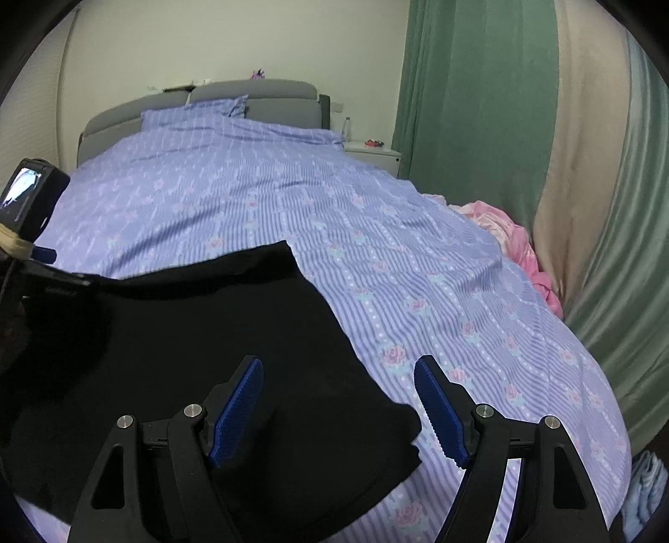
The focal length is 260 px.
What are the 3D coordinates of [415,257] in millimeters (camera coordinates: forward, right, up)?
(344, 106, 42)

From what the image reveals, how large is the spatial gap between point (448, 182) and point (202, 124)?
1344 millimetres

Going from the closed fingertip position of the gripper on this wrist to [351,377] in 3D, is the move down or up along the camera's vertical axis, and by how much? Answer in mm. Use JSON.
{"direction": "down", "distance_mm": 33}

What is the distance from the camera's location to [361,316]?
9.79 inches

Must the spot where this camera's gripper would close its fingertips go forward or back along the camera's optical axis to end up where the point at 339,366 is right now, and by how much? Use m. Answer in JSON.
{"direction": "forward", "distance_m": 0.069}

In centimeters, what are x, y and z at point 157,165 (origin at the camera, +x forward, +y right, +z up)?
(62.5, -59.7, 40.4)

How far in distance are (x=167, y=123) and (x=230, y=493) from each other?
1.661 m

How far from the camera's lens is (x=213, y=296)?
23.8 cm

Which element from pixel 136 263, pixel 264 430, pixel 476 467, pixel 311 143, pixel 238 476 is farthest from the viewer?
pixel 311 143

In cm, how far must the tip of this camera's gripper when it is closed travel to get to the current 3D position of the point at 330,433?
6.4

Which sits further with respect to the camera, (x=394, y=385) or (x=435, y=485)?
(x=394, y=385)

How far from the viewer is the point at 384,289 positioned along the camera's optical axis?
0.284 meters

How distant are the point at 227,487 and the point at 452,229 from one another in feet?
1.511

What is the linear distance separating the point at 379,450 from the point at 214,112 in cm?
162.9

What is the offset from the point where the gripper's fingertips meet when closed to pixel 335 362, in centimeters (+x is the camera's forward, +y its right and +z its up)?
(7.2, -0.3, -2.4)

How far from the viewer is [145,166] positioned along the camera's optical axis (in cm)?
62.3

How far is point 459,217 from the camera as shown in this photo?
0.453 metres

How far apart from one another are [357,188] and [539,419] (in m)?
0.526

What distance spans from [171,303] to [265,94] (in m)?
1.619

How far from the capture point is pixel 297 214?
0.396 metres

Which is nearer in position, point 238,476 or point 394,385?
point 238,476

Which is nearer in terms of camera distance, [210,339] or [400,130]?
[210,339]

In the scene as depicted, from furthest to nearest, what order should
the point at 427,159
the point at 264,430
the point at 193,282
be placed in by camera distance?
1. the point at 427,159
2. the point at 193,282
3. the point at 264,430

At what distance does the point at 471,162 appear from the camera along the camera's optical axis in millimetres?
1070

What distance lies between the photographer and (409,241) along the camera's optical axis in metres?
0.377

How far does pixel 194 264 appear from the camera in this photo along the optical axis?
23.8cm

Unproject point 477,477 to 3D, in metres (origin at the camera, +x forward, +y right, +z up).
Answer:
(0.044, 0.035, -0.047)
